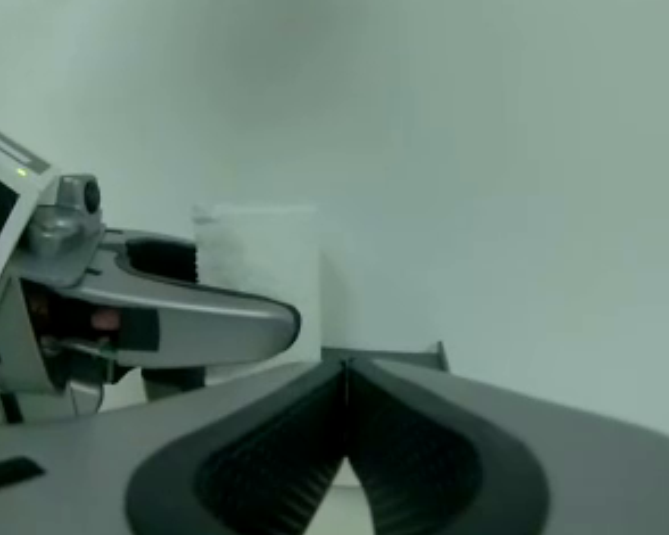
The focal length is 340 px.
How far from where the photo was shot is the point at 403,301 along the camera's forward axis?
0.782 ft

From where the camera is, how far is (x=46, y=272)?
12.3 centimetres

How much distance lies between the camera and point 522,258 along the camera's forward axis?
0.219 meters

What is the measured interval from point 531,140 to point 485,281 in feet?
0.337

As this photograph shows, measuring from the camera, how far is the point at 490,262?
223 mm

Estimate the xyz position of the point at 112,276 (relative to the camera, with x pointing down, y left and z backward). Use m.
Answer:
(0.007, 0.098, -0.140)

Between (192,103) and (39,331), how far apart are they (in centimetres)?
19.5

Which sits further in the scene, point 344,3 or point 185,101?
point 185,101

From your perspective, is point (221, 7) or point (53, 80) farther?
point (53, 80)

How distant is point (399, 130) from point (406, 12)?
9.2 centimetres

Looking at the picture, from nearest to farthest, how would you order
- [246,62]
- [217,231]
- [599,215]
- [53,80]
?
[217,231] < [599,215] < [246,62] < [53,80]

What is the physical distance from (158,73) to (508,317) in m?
0.338

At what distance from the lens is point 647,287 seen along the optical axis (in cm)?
20.5

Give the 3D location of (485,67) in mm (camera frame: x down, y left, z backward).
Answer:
(-136, -107, -199)

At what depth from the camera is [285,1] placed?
21.4 cm

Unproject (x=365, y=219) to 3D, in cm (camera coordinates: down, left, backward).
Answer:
(-3.2, -2.1, -23.3)

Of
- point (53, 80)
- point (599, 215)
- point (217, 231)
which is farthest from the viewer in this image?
point (53, 80)

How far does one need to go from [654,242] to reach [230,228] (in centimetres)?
28.7

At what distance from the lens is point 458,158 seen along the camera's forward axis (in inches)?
8.44

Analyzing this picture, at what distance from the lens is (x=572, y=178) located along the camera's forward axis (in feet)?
0.664

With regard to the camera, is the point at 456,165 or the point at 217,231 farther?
the point at 456,165

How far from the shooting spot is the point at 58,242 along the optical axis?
0.132 m
